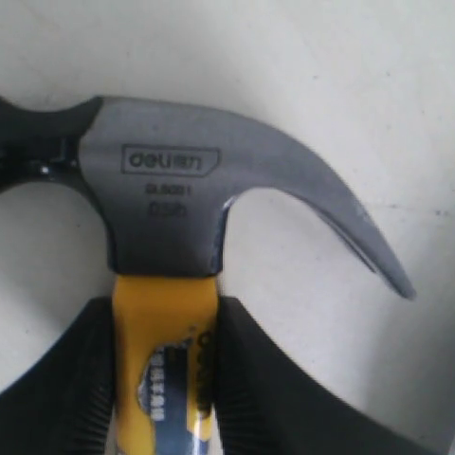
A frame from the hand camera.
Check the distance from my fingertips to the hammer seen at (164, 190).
4.1cm

